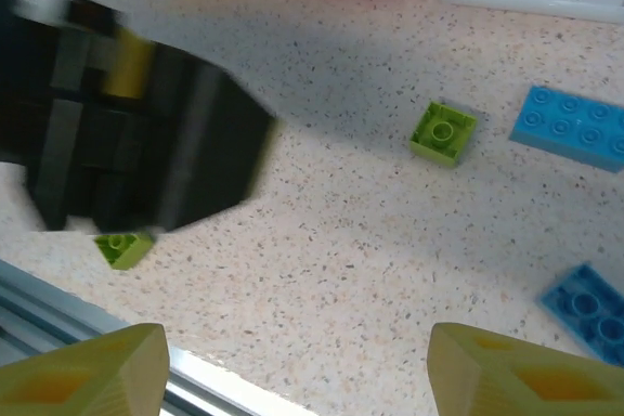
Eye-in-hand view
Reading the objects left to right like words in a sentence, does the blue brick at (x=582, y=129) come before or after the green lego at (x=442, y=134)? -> After
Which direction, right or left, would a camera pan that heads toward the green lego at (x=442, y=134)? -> Right
